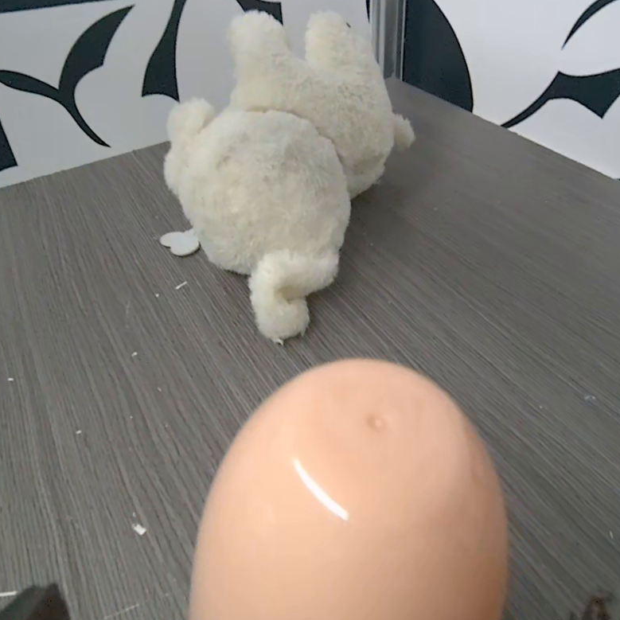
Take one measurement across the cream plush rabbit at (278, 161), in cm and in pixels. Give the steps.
True span ≈ 12.8 cm
Edge pixels: (179, 104), (352, 204)
Span in the image = sqrt((352 - 179)^2 + (204 - 104)^2) = 200 px
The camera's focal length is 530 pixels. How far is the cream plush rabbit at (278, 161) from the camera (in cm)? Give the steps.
Distance = focal length * true span / span in the image = 530 * 12.8 / 200 = 33.9 cm
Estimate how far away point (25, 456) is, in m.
0.280
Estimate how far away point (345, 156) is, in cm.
40.6
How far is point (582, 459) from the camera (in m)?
0.262
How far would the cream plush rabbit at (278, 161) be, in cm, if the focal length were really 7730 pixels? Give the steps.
Distance = focal length * true span / span in the image = 7730 * 12.8 / 200 = 494.7 cm
